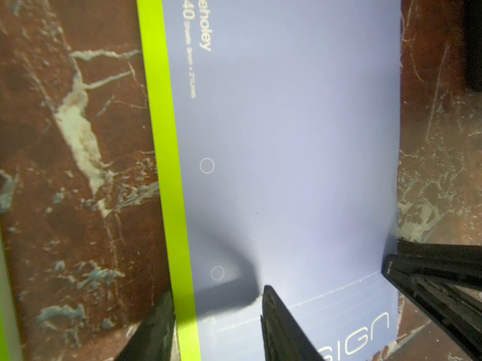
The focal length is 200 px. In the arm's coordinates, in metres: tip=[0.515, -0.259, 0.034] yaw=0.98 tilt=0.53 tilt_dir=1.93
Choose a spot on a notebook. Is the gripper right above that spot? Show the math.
Notebook: at (273, 79)
Where the gripper would land: (215, 289)
Offset right in the image ≈ 0.027 m
Offset up in the image ≈ 0.094 m
Image right, in the arm's axes = (cos(yaw), sin(yaw)) = (cos(0.98), sin(0.98)) = (0.557, 0.830)
Image up, in the arm's axes = (-sin(yaw), cos(yaw)) = (-0.830, 0.557)
Move = offset right × image right + offset up × image up = 0.027 × (0.557, 0.830) + 0.094 × (-0.830, 0.557) = (-0.063, 0.075) m
Goal = tip + move = (0.515, -0.259) + (-0.063, 0.075) = (0.452, -0.184) m
Length of the move = √((-0.063)² + 0.075²) = 0.098 m
Lined up (within 0.02 m)? 0.098 ≥ 0.02, so no
